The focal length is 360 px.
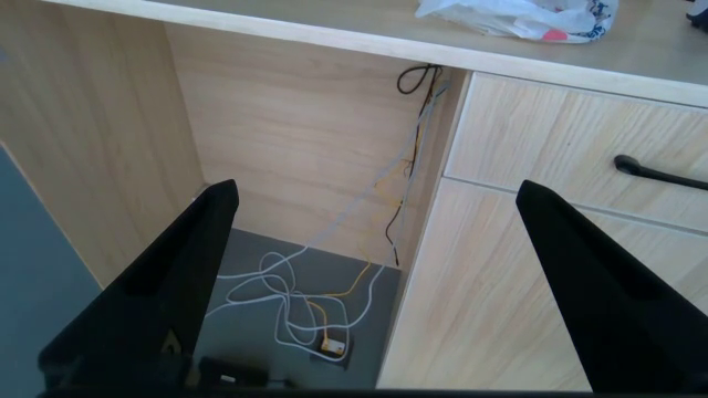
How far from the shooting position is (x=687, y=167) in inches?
13.15

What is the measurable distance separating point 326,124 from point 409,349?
23.91 inches

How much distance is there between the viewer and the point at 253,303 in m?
1.180

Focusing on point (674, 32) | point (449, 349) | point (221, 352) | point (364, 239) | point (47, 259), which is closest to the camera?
point (674, 32)

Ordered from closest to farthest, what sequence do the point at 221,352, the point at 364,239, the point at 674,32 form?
the point at 674,32 < the point at 221,352 < the point at 364,239

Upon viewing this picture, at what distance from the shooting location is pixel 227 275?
1.250 metres

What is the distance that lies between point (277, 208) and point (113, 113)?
22.01 inches

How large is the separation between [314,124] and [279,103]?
0.111 meters

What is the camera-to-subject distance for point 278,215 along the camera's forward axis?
1.291 metres

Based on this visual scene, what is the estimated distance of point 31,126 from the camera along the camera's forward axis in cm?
70.1

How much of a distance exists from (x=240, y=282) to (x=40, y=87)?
0.756m

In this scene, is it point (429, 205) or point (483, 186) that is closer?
point (483, 186)

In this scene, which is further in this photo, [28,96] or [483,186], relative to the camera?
[28,96]

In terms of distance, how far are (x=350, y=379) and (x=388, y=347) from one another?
1.286 ft

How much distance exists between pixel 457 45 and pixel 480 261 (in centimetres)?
28.1

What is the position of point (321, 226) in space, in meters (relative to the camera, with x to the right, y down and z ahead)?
(-0.098, 0.085, 1.265)

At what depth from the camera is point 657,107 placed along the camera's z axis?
0.311 metres

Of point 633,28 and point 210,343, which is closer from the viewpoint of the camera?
point 633,28

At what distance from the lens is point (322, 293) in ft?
3.961

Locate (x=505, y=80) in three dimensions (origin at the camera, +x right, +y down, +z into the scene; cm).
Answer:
(14.2, -11.1, 33.3)

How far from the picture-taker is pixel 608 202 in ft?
1.244

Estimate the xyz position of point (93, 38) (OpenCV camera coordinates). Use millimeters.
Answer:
(-544, -347, 780)

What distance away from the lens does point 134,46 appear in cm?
87.9
